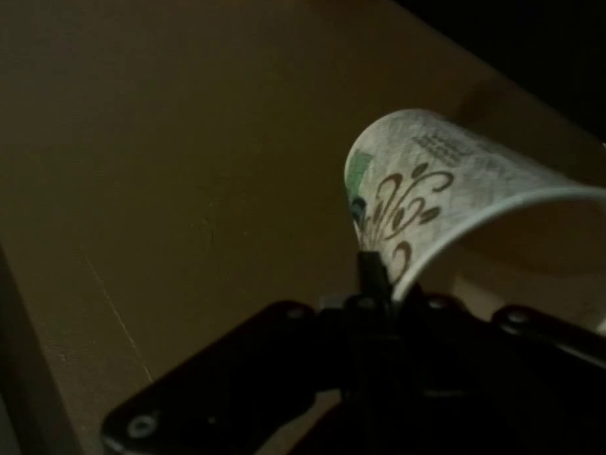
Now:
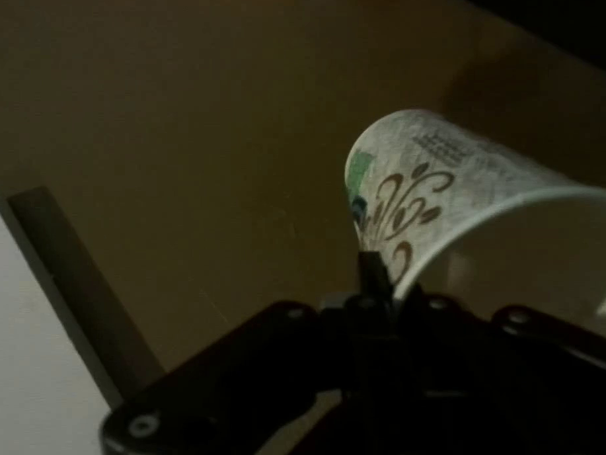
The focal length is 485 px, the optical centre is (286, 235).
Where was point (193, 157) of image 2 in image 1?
[125, 154]
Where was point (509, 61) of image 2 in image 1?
[459, 86]
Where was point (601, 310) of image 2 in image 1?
hidden
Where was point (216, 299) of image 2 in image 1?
[118, 304]
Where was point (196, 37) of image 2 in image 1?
[152, 32]
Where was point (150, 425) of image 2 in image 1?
on the gripper
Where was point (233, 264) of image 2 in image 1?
[143, 269]
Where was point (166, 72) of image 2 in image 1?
[115, 65]
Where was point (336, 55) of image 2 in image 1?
[288, 63]
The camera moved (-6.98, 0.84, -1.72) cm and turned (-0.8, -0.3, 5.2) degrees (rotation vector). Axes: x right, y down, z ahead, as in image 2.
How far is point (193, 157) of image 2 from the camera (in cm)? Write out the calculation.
In image 1: (125, 154)
Lens distortion: small
Without the rotation = (125, 154) rotated by (0.8, 0.3, -5.2) degrees = (120, 162)
Parallax in x = 120 − 193 = -73 px
Pixels from centre = 120 − 286 = -166 px
Depth = (focal length × move right − pixels from centre × move ahead) / parallax = (485 × (-6.98) − (-166) × (-1.72)) / (-73) = (-3385.3 − 285.52) / (-73) = -3670.82 / (-73) = 50.3 cm
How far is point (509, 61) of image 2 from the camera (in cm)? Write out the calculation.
In image 1: (459, 86)
Lens distortion: small
Without the rotation = (459, 86) rotated by (0.8, 0.3, -5.2) degrees = (448, 63)
Parallax in x = 448 − 509 = -61 px
Pixels from centre = 448 − 286 = 162 px
Depth = (focal length × move right − pixels from centre × move ahead) / parallax = (485 × (-6.98) − 162 × (-1.72)) / (-61) = (-3385.3 − (-278.64)) / (-61) = -3106.66 / (-61) = 50.9 cm
